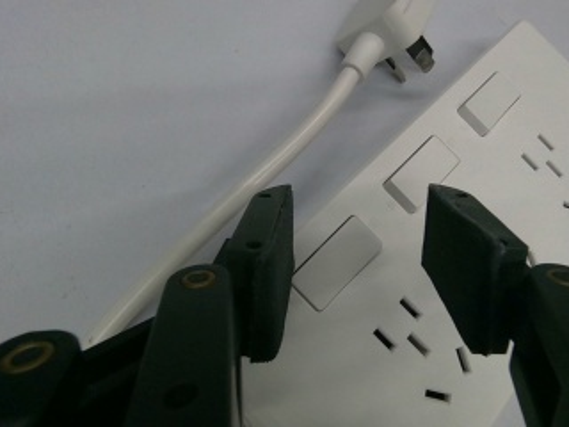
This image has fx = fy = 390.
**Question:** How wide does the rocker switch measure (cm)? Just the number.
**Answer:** 1.4

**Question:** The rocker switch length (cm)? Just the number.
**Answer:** 2.9

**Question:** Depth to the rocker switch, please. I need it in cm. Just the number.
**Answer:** 11.9

